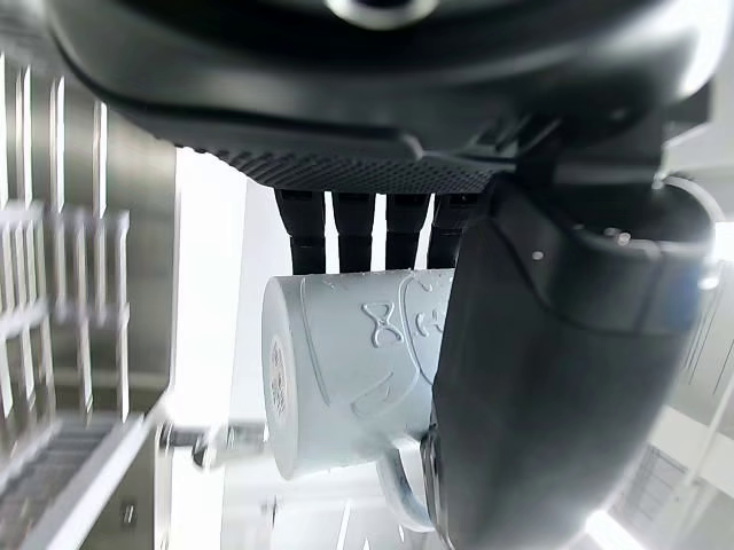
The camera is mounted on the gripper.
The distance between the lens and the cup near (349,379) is 10.5 centimeters.
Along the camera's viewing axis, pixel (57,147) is 27.8 centimeters out.
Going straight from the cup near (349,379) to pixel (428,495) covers 3.8 centimeters.
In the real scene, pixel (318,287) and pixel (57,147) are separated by 31.4 centimeters, point to point.
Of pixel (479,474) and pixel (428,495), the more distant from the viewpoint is pixel (428,495).
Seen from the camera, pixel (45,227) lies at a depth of 29.2 centimeters.
